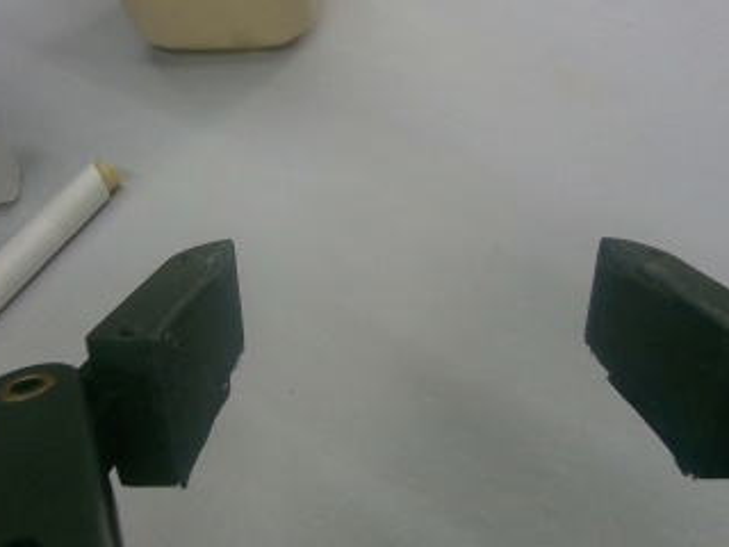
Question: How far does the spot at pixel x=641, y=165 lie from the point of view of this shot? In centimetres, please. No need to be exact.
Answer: That's 18 centimetres.

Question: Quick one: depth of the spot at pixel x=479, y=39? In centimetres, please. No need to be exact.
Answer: The depth is 23 centimetres.

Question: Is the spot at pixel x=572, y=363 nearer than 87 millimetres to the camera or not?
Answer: No.

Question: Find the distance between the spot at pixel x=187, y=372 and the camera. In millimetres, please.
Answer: About 75 millimetres.

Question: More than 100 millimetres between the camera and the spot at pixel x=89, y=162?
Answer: Yes.

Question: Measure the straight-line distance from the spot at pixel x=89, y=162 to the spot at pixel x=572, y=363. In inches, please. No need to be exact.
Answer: 8 inches

